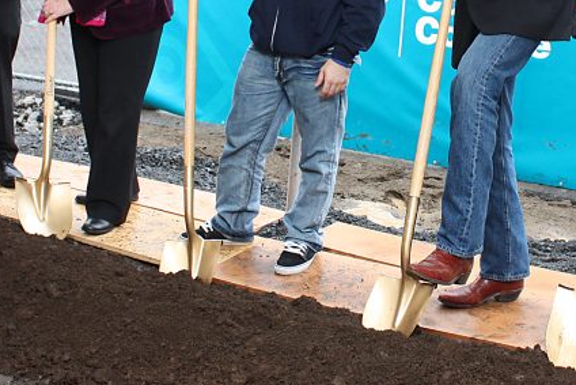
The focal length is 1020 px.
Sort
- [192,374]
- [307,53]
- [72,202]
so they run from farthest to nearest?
[72,202], [307,53], [192,374]

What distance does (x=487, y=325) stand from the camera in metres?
3.82

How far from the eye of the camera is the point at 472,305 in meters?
3.99

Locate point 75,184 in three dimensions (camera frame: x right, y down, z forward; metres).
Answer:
(-1.15, -0.05, 5.70)

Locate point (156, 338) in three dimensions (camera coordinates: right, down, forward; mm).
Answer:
(-462, 513, 3749)

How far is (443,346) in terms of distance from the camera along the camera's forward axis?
137 inches

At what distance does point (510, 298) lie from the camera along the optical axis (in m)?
4.06

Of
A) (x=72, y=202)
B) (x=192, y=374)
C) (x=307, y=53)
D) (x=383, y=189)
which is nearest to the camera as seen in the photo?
(x=192, y=374)

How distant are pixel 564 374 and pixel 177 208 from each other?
101 inches

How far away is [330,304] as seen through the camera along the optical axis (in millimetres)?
4110

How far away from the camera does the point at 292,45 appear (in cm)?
420

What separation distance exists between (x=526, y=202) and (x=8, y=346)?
332 centimetres

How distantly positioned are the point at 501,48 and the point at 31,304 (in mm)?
2043

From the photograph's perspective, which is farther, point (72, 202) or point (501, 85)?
point (72, 202)

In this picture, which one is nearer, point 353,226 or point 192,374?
point 192,374

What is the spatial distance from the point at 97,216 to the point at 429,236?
177 cm

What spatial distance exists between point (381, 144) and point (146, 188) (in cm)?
173

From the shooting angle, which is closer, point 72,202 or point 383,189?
point 72,202

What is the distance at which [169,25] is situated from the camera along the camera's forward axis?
7.25m

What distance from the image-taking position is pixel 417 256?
446 cm

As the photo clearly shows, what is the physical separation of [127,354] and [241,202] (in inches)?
44.5

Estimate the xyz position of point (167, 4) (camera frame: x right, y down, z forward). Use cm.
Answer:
(-56, -88, 477)

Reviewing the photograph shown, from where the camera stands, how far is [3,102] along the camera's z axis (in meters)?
5.53
